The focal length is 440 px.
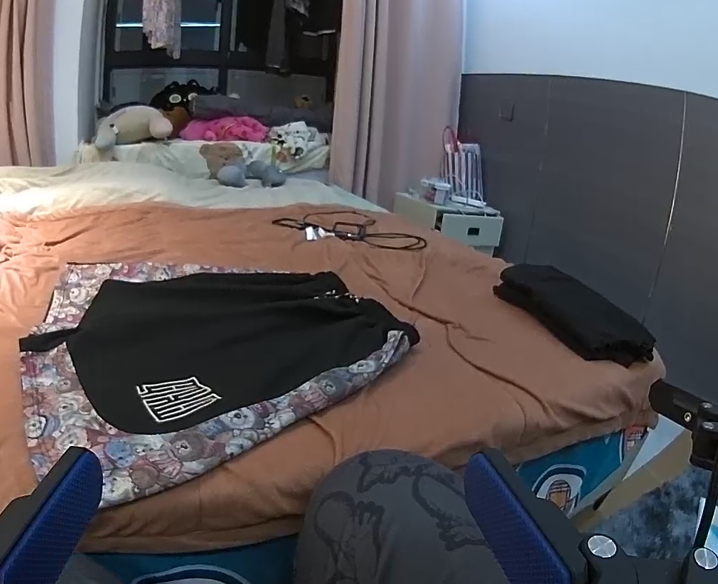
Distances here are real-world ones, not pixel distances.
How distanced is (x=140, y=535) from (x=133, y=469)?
6.6 centimetres

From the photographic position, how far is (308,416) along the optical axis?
0.433 metres

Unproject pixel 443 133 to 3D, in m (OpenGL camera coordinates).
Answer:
(0.450, 0.801, -2.114)

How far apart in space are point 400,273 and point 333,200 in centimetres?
79.5

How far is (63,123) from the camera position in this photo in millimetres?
1443

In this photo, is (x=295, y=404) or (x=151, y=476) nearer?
(x=151, y=476)

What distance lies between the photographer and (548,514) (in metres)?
0.079

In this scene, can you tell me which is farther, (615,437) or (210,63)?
(210,63)

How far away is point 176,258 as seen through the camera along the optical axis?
813 mm

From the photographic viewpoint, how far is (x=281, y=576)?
40.5 centimetres

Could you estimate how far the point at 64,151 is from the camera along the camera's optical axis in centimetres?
148.9

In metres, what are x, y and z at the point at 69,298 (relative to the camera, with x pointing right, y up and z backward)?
(-0.475, -0.005, -0.612)

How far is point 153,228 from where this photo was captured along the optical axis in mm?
1011

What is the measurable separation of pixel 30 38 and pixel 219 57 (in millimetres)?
1339

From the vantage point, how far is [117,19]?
191.0 cm

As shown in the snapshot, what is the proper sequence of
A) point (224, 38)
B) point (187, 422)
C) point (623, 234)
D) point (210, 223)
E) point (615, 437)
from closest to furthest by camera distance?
1. point (187, 422)
2. point (615, 437)
3. point (210, 223)
4. point (623, 234)
5. point (224, 38)

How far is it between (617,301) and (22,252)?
1921 millimetres

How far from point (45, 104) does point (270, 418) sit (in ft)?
5.682

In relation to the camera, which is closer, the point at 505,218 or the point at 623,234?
the point at 623,234

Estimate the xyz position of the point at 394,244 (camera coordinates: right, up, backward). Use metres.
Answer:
(0.089, 0.115, -1.064)

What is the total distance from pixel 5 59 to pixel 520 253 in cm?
236.7

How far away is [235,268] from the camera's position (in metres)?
0.797

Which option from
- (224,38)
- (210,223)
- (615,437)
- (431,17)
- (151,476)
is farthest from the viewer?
(224,38)
